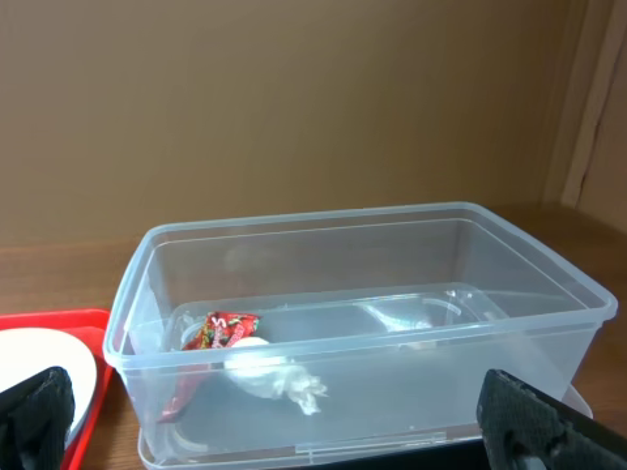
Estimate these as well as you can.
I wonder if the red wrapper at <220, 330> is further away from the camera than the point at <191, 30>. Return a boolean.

false

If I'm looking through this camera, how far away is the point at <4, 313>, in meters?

approx. 0.422 m

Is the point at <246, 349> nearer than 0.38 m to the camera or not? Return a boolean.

true

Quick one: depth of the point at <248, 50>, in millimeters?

approx. 523 mm

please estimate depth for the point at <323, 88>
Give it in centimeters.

approx. 56.3 cm

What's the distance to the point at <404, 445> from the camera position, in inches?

approx. 11.1 in

